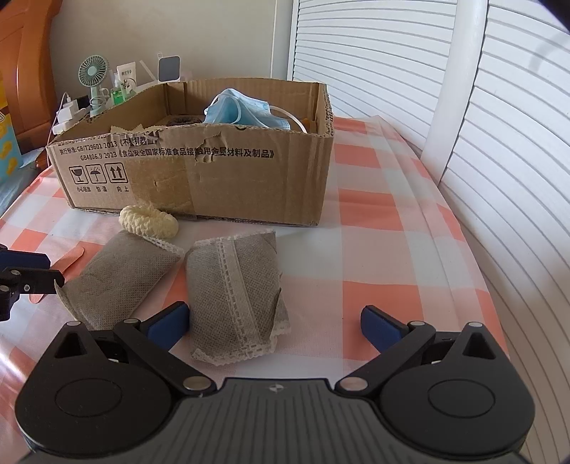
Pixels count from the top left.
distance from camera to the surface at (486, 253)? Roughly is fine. Looking through the camera, the surface at (486, 253) is about 25 centimeters away.
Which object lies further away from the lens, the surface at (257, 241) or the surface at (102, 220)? Between the surface at (257, 241) and the surface at (102, 220), the greater distance from the camera belongs to the surface at (102, 220).
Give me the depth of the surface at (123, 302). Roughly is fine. The surface at (123, 302) has a depth from the camera of 14 centimeters.
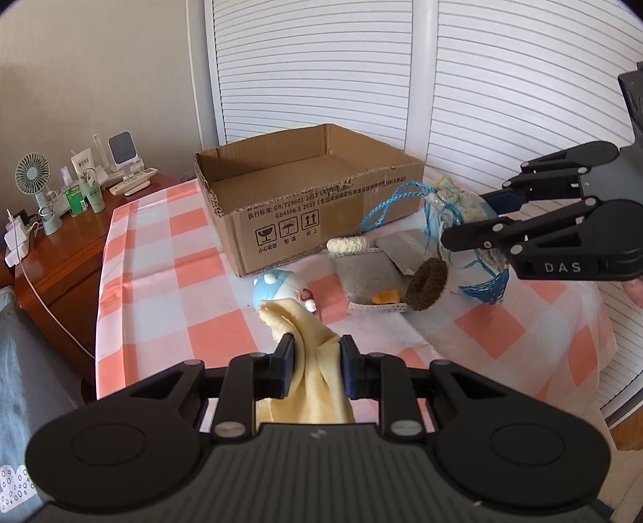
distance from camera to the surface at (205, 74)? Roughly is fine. Looking through the camera, the surface at (205, 74) is about 83 centimeters away.
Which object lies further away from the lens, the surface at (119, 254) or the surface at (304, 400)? Between the surface at (119, 254) and the surface at (304, 400), the greater distance from the camera belongs to the surface at (119, 254).
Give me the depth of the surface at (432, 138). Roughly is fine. The surface at (432, 138) has a depth from the camera of 51 centimeters.
